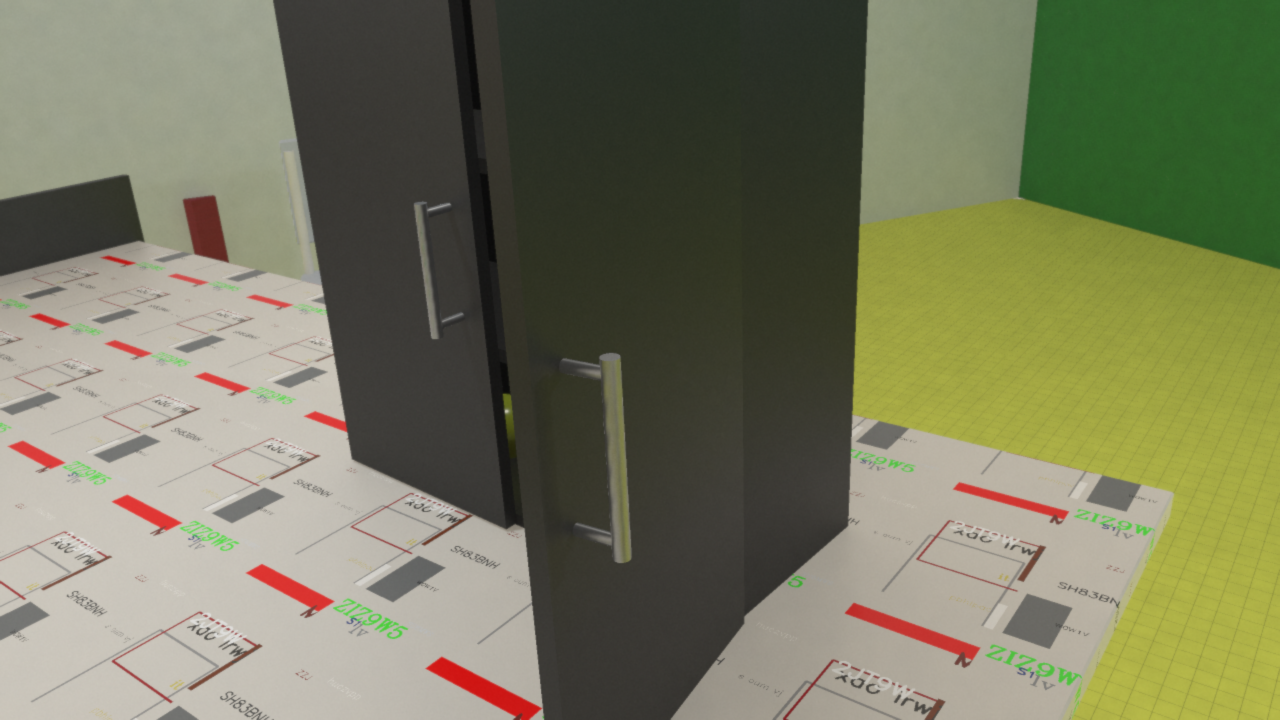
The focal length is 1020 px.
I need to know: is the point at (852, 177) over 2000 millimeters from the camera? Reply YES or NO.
NO
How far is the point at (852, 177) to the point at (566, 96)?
390 millimeters
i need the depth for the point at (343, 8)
895 millimeters
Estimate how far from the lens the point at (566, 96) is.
508 millimeters
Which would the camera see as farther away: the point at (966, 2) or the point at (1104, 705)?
The point at (966, 2)
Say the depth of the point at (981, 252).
4449 millimeters
